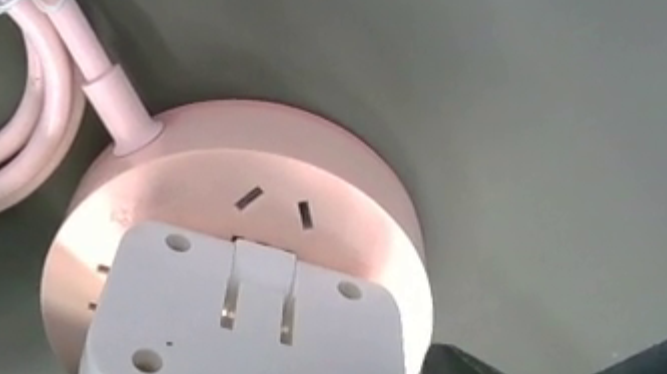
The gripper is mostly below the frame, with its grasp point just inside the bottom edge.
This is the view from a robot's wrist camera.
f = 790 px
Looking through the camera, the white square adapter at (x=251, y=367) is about 15.1 cm away.
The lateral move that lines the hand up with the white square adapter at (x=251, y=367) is 1.0 cm right.
